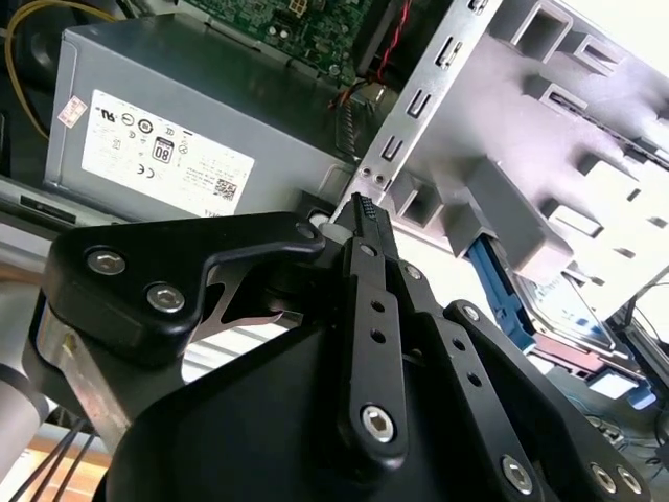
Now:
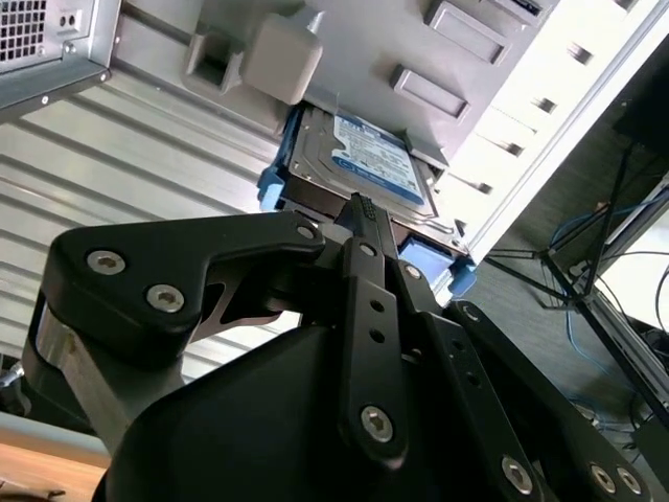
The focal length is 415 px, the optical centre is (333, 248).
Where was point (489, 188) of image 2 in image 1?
[603, 282]
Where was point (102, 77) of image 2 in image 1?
hidden
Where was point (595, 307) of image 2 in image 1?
[632, 336]
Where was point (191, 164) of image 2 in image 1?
hidden
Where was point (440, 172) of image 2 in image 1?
[581, 282]
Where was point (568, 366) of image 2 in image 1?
hidden
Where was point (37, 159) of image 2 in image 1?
hidden
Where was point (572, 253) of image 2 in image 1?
hidden
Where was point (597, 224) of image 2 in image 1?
hidden
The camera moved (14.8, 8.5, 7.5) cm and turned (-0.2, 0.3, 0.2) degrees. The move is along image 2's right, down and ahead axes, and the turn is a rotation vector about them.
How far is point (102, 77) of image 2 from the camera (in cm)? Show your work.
Match in image 1: hidden, so can't triangulate
Depth ≈ 29.4 cm
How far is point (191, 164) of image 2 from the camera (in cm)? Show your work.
Match in image 1: hidden, so can't triangulate
Depth ≈ 34.8 cm
